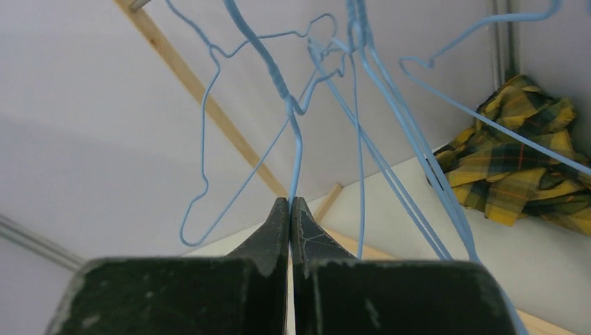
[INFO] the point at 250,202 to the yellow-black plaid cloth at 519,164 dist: 0.577 m
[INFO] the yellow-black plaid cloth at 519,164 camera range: 0.448 m
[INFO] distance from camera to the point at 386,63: 0.584 m
